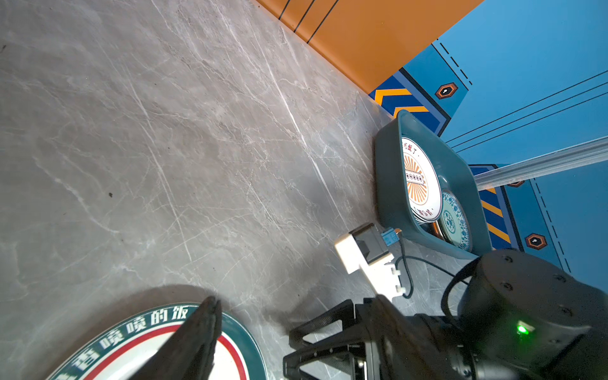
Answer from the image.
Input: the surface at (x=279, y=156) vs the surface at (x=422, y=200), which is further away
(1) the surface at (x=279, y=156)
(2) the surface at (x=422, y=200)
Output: (2)
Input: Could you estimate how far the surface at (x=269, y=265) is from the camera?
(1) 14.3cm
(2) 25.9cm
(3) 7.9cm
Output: (2)
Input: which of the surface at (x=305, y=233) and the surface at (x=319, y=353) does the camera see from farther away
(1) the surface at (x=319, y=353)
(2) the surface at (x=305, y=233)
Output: (2)
